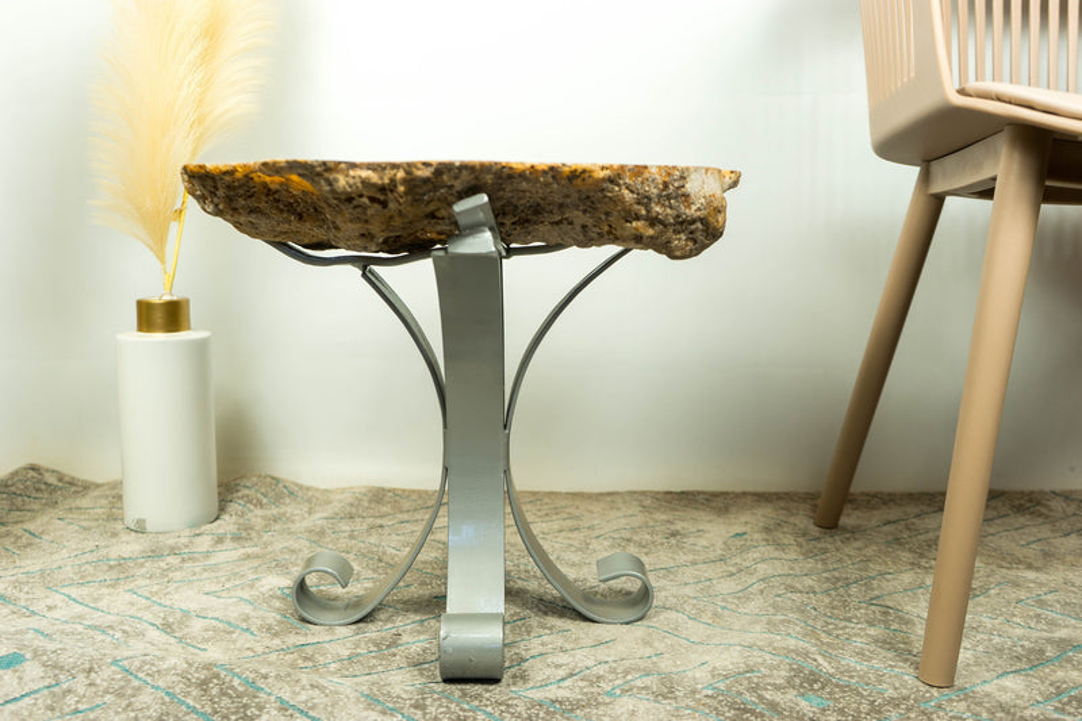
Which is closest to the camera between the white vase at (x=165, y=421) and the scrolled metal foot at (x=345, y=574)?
The scrolled metal foot.
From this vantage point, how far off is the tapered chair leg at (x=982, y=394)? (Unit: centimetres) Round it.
89cm.
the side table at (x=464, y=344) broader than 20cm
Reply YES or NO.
YES.
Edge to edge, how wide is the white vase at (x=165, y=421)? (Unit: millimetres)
95mm.
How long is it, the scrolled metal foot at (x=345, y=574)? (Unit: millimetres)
161mm.
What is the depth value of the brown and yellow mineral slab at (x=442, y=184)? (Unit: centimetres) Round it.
85cm.
